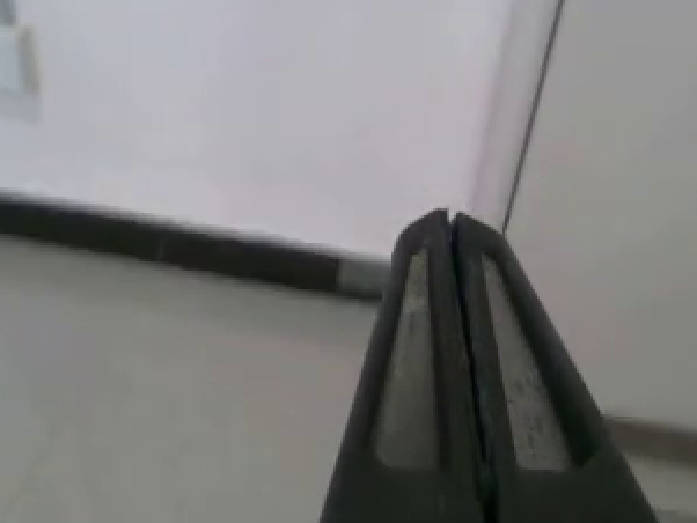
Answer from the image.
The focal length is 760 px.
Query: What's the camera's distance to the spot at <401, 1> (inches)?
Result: Approximately 27.0 inches.
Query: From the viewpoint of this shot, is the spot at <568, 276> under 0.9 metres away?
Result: Yes.
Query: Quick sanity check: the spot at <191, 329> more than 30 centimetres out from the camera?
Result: Yes.
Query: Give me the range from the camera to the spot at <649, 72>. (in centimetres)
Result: Approximately 45.3 centimetres.
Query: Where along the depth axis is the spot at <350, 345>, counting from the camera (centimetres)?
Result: Maybe 79.4 centimetres.
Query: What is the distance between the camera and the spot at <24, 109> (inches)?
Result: It's about 31.7 inches away.
